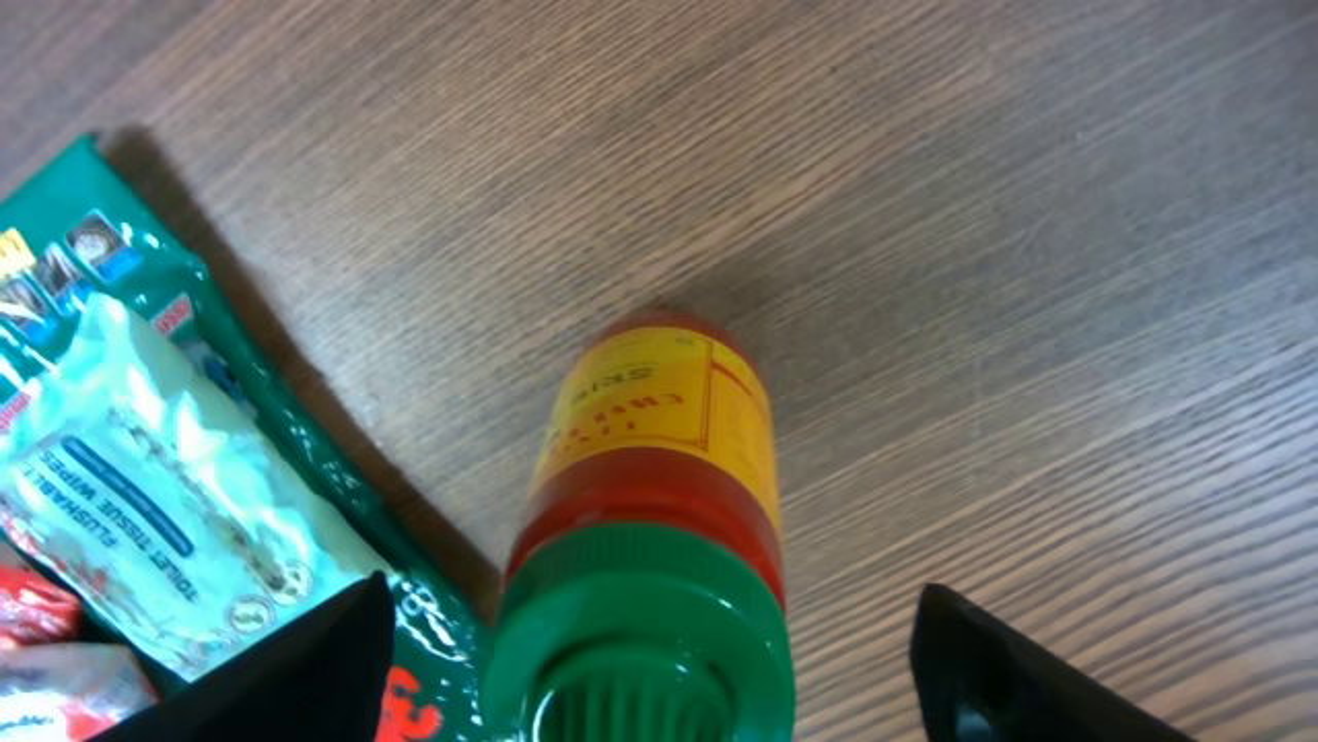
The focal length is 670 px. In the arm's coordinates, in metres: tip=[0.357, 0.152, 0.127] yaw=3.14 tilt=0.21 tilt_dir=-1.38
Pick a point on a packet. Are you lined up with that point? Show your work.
Packet: pixel (89, 246)
Where the gripper would land: (651, 614)
Offset right in the image ≈ -0.186 m
Offset up in the image ≈ 0.046 m
Image right, in the arm's axes = (cos(yaw), sin(yaw)) = (cos(3.14), sin(3.14)) = (-1.000, 0.002)
Image up, in the arm's axes = (-sin(yaw), cos(yaw)) = (-0.002, -1.000)
Move = offset right · image right + offset up · image up = -0.186 · (-1.000, 0.002) + 0.046 · (-0.002, -1.000) = (0.186, -0.046) m
Target = tip + move = (0.357, 0.152) + (0.186, -0.046) = (0.543, 0.106) m
Distance to move = √(0.186² + (-0.046)²) = 0.192 m
Lined up (within 0.02 m)? 0.192 ≥ 0.02, so no
